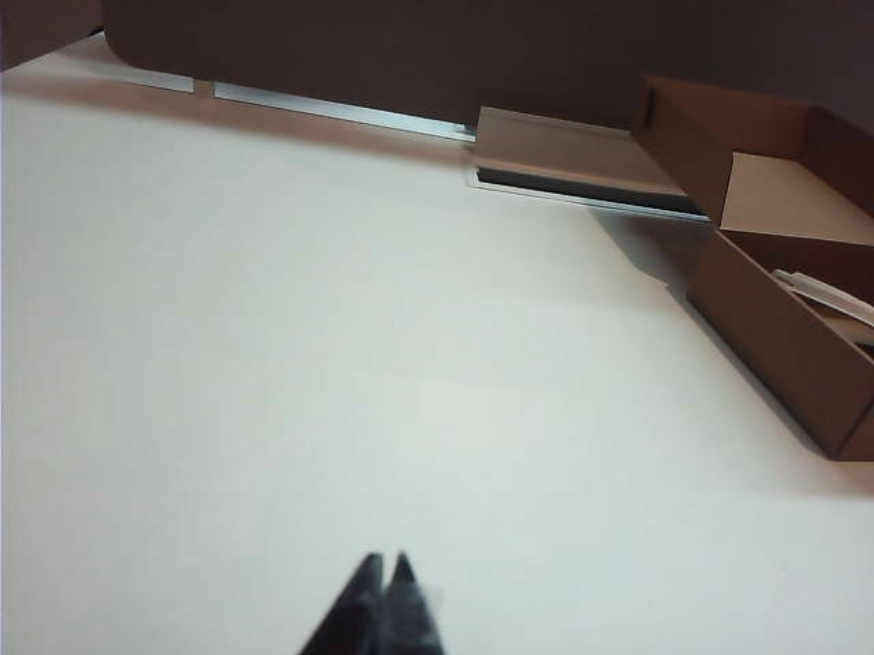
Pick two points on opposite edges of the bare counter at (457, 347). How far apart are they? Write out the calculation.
Physical span ≈ 44.5 cm
Edges: (8, 347), (720, 347)
Span in pixels = 720 - 8 = 712 px
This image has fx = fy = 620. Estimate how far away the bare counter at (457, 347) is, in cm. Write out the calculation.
Depth = focal length × physical span / span in pixels = 620 × 44.5 / 712 = 38.8 cm
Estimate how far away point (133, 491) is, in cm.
26.4
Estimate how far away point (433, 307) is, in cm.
43.2
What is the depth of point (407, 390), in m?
0.351
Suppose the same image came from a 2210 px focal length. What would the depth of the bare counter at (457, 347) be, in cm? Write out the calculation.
Depth = focal length × physical span / span in pixels = 2210 × 44.5 / 712 = 138.1 cm
